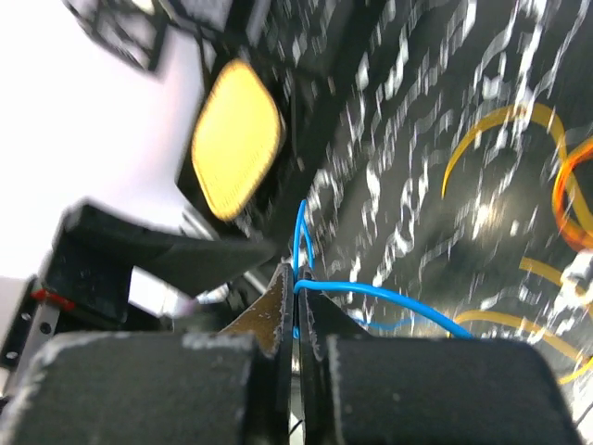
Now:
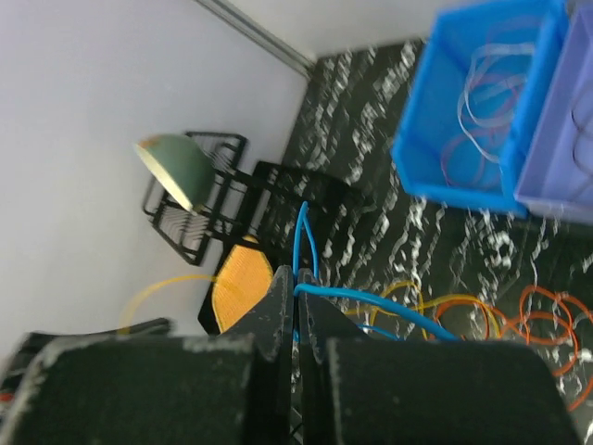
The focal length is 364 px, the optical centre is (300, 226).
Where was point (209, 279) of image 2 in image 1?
[187, 133]
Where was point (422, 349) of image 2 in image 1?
on the gripper
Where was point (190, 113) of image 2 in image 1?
out of view
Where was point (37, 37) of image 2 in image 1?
out of view
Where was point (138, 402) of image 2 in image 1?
on the gripper
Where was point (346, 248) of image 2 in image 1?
[394, 69]
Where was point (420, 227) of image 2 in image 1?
[541, 13]
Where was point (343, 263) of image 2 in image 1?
[387, 93]
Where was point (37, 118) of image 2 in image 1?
out of view
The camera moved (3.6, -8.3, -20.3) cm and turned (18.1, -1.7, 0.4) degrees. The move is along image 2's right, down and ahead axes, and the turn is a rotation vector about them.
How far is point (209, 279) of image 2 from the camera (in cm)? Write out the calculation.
Match in image 1: (187, 133)
Lens distortion: small
Without the rotation = (187, 133) rotated by (-18.1, 1.7, -0.4) degrees = (202, 251)
Parallax in y = 251 - 279 = -28 px
Pixels from centre = 251 - 226 = 25 px
Depth = (focal length * move down - pixels from centre * move ahead) / parallax = (364 * (-8.3) - 25 * (-20.3)) / (-28) = (-3021.2 - (-507.5)) / (-28) = -2513.7 / (-28) = 89.8 cm
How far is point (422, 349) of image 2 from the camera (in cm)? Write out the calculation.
Match in image 1: it moves with the camera, so can't triangulate
Estimated depth ~ 3.4 cm
